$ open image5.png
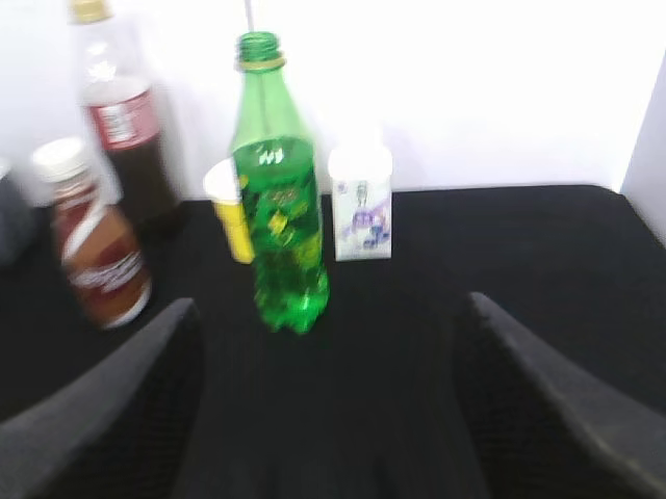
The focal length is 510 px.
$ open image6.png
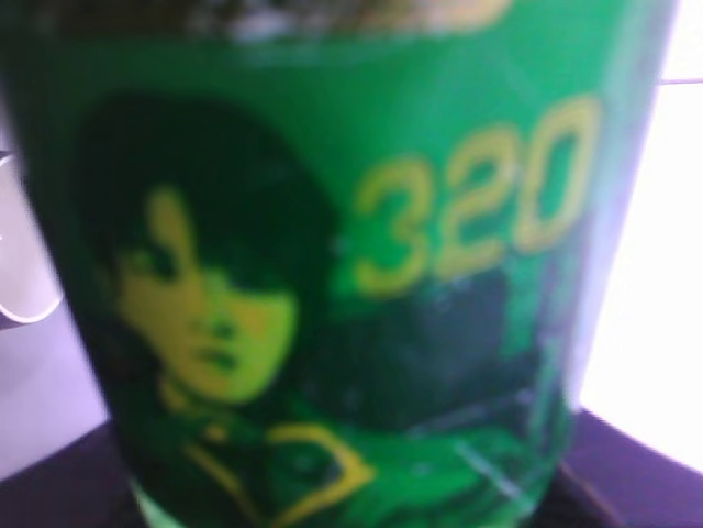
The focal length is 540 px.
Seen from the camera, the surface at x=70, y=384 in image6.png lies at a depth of 15.0 in.
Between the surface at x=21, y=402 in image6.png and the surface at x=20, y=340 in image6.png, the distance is 1.4 in.
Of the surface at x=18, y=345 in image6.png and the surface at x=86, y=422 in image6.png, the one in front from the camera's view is the surface at x=18, y=345 in image6.png.
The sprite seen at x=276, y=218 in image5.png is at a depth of 13.5 in.
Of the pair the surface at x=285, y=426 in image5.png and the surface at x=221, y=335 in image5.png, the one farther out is the surface at x=221, y=335 in image5.png.
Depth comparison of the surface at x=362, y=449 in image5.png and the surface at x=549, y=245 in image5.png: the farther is the surface at x=549, y=245 in image5.png.
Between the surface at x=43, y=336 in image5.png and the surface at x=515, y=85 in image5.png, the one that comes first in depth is the surface at x=43, y=336 in image5.png.
